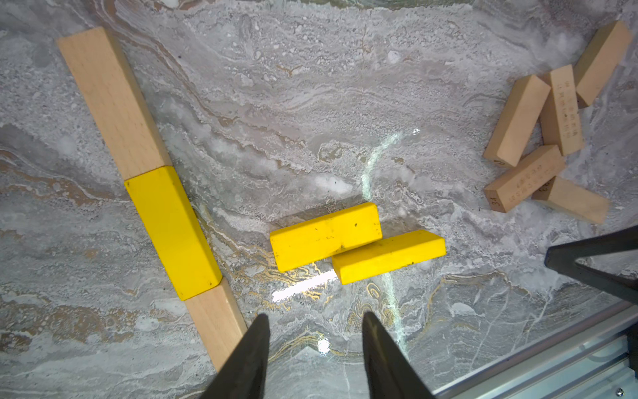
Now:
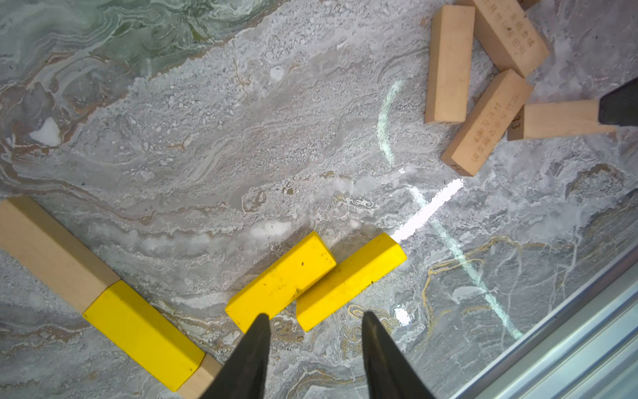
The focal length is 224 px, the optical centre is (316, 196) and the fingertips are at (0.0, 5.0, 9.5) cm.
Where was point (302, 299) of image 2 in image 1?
[340, 257]
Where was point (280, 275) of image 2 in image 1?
[333, 226]
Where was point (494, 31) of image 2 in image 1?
[556, 112]
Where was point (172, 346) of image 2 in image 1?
[202, 253]
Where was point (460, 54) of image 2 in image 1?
[530, 116]
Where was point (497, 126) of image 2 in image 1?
[534, 182]
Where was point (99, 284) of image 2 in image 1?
[158, 158]
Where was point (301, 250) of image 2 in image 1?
[358, 212]
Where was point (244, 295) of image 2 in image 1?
[291, 231]
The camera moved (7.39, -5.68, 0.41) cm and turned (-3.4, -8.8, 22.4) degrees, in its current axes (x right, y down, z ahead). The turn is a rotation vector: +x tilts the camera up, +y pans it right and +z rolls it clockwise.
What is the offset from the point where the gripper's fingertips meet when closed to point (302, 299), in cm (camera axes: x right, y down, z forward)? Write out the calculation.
In image 1: (340, 257)
Lens distortion: small
Corrected for the turn = (340, 257) rotated by (3.4, 8.8, -22.4) degrees = (394, 224)
Disparity in x = 394 - 302 = 92 px
Pixels from centre = 394 - 316 = 78 px
Depth = (focal length · move right - pixels from centre · move ahead) / disparity = (224 · 7.39 - 78 · 0.41) / 92 = (1655.36 - 31.98) / 92 = 1623.38 / 92 = 17.6 cm
Right of the camera ≈ -1.1 cm
Down from the camera ≈ 7.6 cm
From the fingertips = (right, down, depth) - fingertips = (-1.1, 7.6, 17.6) - (0.0, 5.0, 9.5) = (-1.1, 2.6, 8.1) cm
If I closed now, would that point be between the fingertips? no
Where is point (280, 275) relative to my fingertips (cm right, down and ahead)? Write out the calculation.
In image 1: (333, 226)
Lens distortion: small
Corrected for the turn = (333, 226) rotated by (3.4, 8.8, -22.4) degrees = (375, 198)
Disparity in x = 375 - 280 = 95 px
Pixels from centre = 375 - 316 = 59 px
Depth = (focal length · move right - pixels from centre · move ahead) / disparity = (224 · 7.39 - 59 · 0.41) / 95 = (1655.36 - 24.19) / 95 = 1631.17 / 95 = 17.2 cm
Right of the camera ≈ -2.8 cm
Down from the camera ≈ 5.7 cm
From the fingertips = (right, down, depth) - fingertips = (-2.8, 5.7, 17.2) - (0.0, 5.0, 9.5) = (-2.8, 0.7, 7.7) cm
If I closed now, would that point be between the fingertips? no
